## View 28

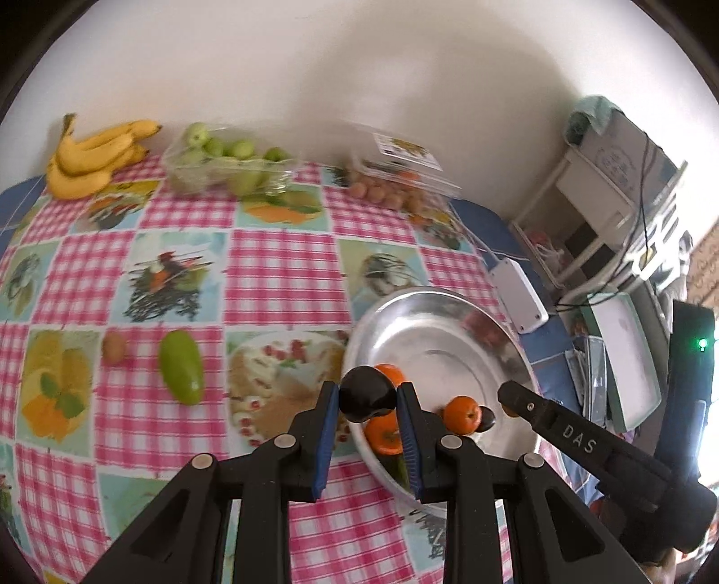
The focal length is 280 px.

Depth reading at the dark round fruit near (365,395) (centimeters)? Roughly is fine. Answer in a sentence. The camera depth at the dark round fruit near (365,395) is 12 centimeters.
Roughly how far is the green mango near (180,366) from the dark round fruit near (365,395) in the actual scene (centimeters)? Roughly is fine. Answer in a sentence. The distance separating the green mango near (180,366) and the dark round fruit near (365,395) is roughly 13 centimeters.
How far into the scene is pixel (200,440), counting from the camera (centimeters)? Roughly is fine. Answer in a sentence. The depth of pixel (200,440) is 16 centimeters.
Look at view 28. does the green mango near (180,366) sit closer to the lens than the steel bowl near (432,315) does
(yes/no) Yes
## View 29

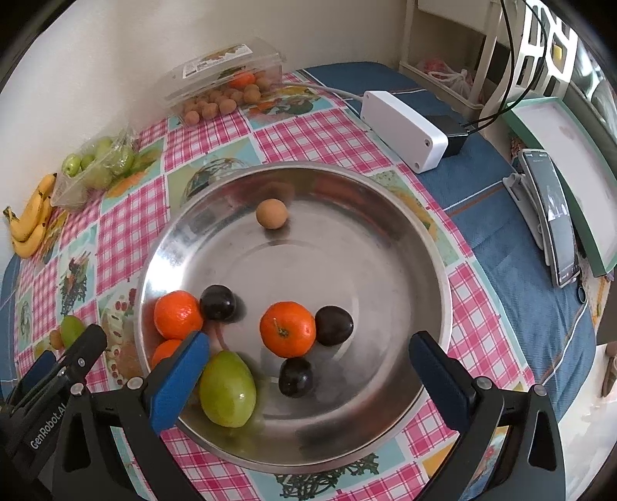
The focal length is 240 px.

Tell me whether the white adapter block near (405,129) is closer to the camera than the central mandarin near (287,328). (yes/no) No
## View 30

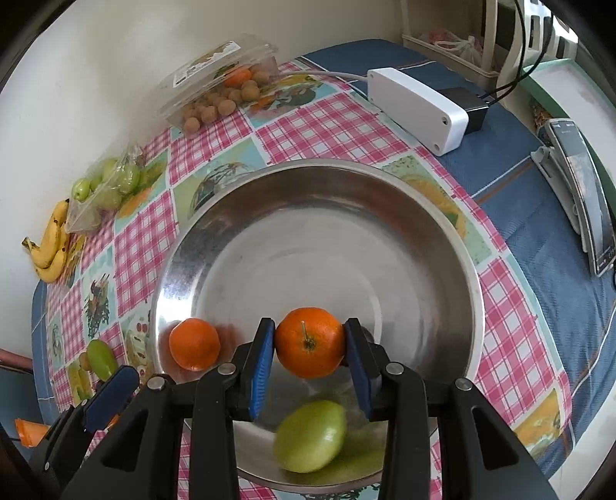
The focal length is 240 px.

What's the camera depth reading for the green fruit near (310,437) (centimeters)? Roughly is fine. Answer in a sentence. From where the picture was taken, the green fruit near (310,437) is about 10 centimeters away.
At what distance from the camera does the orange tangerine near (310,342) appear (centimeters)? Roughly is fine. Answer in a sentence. The distance between the camera and the orange tangerine near (310,342) comes out to 10 centimeters.
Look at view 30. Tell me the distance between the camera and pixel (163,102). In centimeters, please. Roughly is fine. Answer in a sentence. The distance between the camera and pixel (163,102) comes out to 21 centimeters.
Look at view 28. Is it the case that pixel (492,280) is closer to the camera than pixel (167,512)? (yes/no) No
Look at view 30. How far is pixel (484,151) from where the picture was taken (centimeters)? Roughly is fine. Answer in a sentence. The depth of pixel (484,151) is 17 centimeters.
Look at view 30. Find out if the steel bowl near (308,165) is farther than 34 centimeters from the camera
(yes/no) No
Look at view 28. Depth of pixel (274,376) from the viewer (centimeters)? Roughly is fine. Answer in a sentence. Pixel (274,376) is at a depth of 21 centimeters.
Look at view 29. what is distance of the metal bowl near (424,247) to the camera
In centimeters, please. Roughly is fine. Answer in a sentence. The metal bowl near (424,247) appears at a camera distance of 15 centimeters.
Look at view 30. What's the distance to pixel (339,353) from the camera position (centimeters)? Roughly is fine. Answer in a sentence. The estimated depth of pixel (339,353) from the camera is 11 centimeters.
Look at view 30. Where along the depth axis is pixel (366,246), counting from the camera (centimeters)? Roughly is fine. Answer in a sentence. Pixel (366,246) has a depth from the camera of 16 centimeters.
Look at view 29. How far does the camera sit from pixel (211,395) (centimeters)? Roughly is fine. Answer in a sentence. The distance between the camera and pixel (211,395) comes out to 12 centimeters.
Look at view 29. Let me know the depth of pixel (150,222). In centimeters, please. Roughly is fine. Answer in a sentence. The depth of pixel (150,222) is 22 centimeters.
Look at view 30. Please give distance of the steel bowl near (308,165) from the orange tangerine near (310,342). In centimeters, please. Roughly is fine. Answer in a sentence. As the crow flies, the steel bowl near (308,165) to the orange tangerine near (310,342) is 12 centimeters.
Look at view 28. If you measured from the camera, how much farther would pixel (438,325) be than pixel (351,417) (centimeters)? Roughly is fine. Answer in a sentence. Along the viewing axis, pixel (438,325) lies beyond pixel (351,417) by 18 centimeters.
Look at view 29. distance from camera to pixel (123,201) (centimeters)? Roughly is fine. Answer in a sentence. The distance between the camera and pixel (123,201) comes out to 23 centimeters.
